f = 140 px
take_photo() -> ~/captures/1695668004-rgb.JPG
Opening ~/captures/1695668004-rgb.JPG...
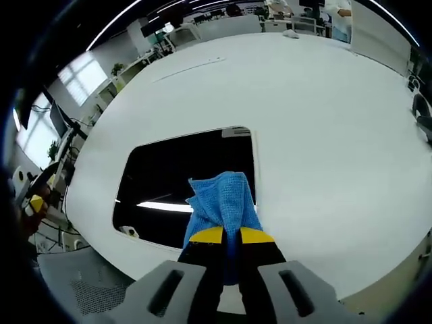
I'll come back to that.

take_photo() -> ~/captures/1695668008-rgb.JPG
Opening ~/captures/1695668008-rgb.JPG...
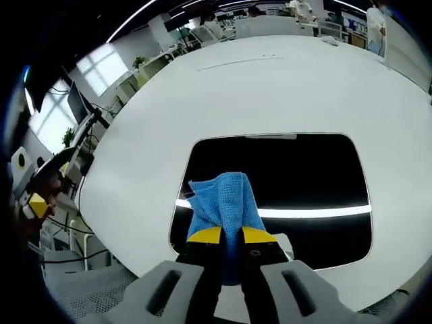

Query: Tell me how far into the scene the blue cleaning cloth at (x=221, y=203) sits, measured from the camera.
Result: Around 4.3 inches.
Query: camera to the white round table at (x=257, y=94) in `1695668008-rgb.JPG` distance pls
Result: About 9.5 inches from the camera.
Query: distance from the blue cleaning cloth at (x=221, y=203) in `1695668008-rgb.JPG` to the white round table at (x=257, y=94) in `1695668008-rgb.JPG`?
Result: 8.7 inches
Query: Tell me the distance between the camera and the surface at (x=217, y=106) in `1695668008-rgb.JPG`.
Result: The depth is 10.1 inches.
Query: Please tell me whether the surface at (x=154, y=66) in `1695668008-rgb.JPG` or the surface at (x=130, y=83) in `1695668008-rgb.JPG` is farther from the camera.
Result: The surface at (x=130, y=83) in `1695668008-rgb.JPG`, I'd say.
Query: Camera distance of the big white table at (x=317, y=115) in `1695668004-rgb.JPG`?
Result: Maybe 7.0 inches.
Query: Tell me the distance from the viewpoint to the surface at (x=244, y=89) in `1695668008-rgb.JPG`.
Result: About 10.4 inches from the camera.
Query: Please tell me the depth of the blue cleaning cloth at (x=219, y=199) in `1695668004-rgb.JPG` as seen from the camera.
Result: Around 4.3 inches.
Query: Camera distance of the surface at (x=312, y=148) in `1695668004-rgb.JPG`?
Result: Roughly 6.1 inches from the viewpoint.
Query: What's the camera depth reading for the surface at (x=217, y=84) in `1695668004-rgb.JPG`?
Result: The depth is 11.2 inches.
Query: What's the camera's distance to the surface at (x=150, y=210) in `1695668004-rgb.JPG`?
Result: 6.5 inches, roughly.
